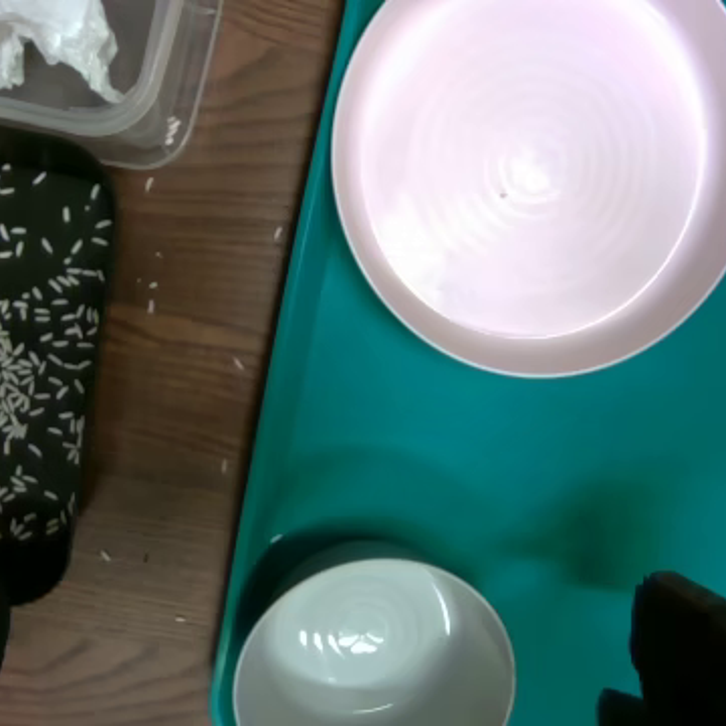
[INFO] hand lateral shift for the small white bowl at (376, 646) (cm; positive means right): 2.7
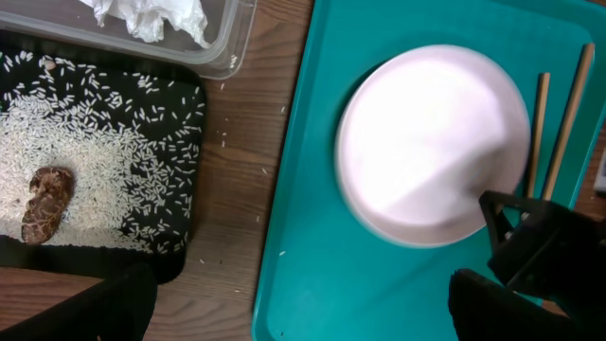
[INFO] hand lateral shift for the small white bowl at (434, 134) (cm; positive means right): 12.8
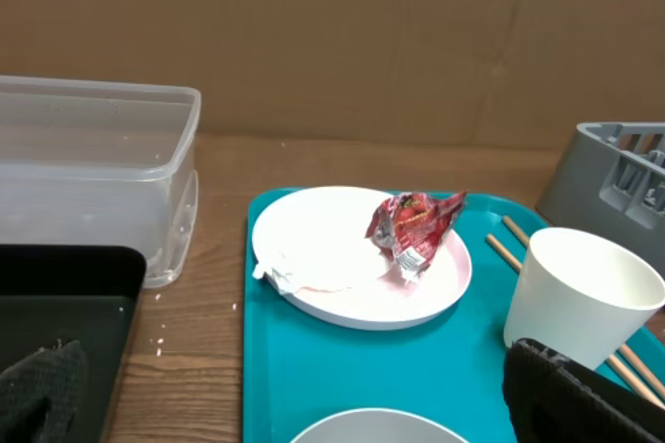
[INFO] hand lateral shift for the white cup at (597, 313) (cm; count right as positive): 17.2
